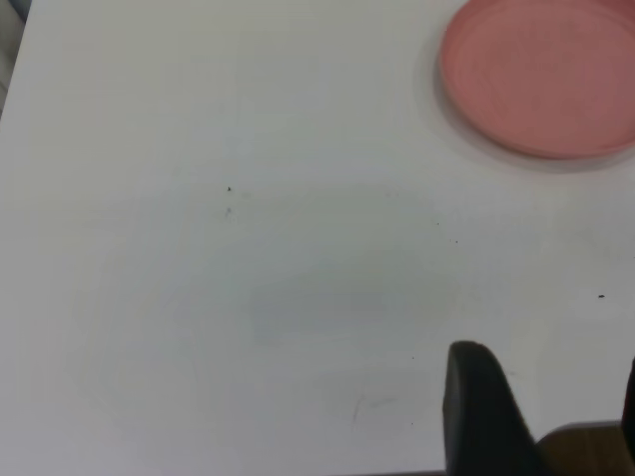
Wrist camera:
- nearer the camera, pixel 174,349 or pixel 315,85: pixel 174,349
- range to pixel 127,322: 46 cm
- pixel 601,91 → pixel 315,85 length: 24 cm
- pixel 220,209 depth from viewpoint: 50 cm
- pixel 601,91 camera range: 52 cm
